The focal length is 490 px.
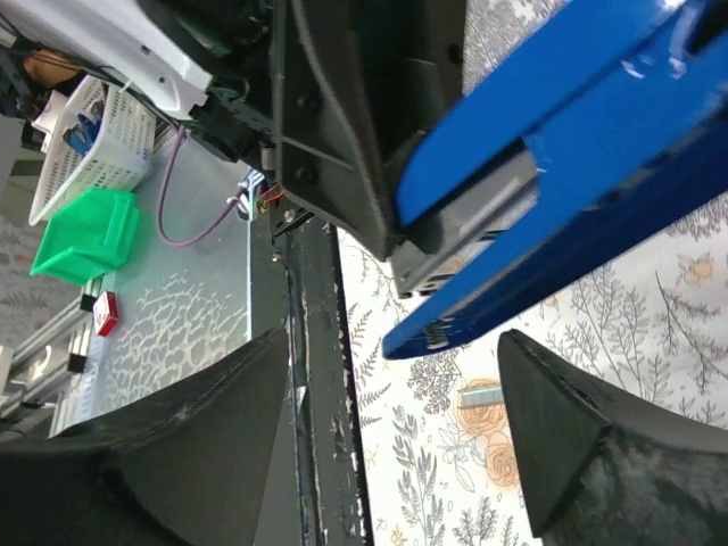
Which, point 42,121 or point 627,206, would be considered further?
point 42,121

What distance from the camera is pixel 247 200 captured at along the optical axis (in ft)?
2.109

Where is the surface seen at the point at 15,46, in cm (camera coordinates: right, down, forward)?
(-50.4, -32.9, 74.5)

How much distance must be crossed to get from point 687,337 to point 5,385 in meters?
1.056

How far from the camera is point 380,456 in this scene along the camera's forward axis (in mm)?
376

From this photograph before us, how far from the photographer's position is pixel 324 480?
401mm

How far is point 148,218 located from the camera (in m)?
0.832

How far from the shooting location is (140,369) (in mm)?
664

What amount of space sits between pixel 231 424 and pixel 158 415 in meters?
0.019

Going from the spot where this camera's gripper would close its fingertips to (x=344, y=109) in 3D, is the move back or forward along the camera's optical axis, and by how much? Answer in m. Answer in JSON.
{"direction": "forward", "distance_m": 0.023}

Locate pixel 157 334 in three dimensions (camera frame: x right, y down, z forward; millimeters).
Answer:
(-272, 82, 667)

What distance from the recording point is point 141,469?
0.066 m

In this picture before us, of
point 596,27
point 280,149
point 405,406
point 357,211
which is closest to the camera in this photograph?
point 596,27

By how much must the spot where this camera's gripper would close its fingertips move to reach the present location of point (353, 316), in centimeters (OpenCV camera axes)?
(-1.8, 2.0, 30.2)

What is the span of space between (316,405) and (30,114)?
1336 millimetres

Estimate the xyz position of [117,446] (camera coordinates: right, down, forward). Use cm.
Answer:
(-3.1, 2.2, 6.3)

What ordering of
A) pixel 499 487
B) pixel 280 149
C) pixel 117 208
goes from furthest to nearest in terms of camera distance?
1. pixel 117 208
2. pixel 499 487
3. pixel 280 149

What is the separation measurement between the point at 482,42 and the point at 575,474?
47.7 centimetres

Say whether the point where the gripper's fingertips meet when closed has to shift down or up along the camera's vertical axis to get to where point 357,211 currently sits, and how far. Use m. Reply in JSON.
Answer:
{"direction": "up", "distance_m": 0.043}

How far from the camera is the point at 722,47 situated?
64 mm

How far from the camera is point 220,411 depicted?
9.3cm

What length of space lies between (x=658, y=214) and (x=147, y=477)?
0.330 ft

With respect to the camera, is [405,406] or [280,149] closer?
[280,149]

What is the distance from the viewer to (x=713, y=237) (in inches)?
11.05

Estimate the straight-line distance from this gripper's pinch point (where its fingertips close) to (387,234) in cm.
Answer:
3.6

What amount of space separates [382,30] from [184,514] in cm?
18.9
